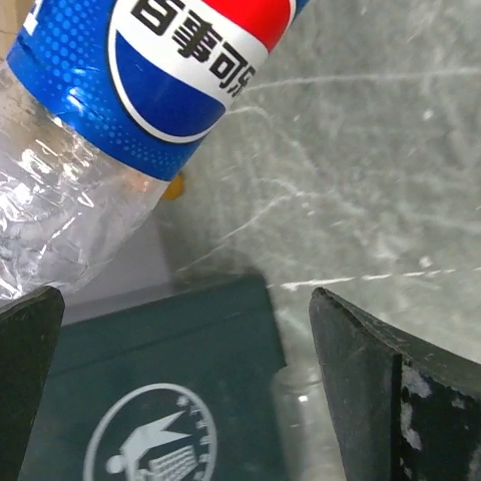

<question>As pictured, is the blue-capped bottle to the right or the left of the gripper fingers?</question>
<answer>left</answer>
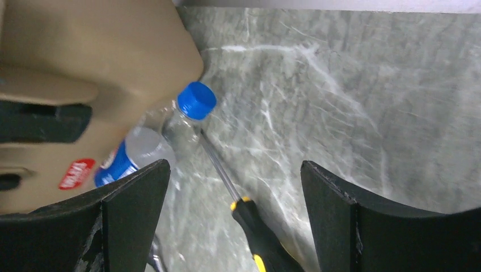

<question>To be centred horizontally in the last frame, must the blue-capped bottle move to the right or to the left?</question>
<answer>right</answer>
